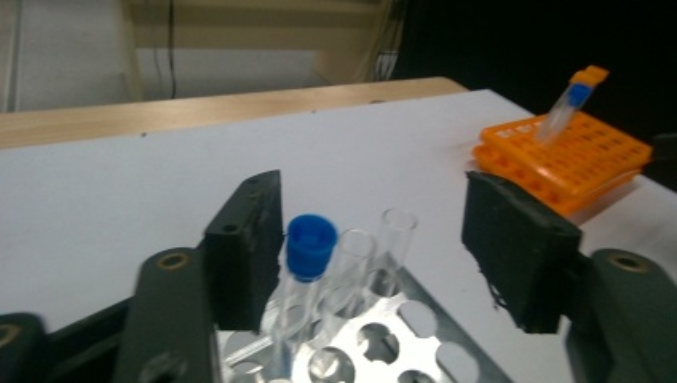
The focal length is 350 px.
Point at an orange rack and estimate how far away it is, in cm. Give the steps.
Location: (567, 171)
Opposite edges: (500, 125), (615, 186)
Apparent span = √((615 - 500)² + (186 - 125)²) = 130 px
True span ≈ 14.5 cm
Depth = focal length · true span / apparent span = 350 · 14.5 / 130 = 39.0 cm
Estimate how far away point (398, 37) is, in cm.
181.1
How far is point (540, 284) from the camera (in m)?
0.075
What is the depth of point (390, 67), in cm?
189.0
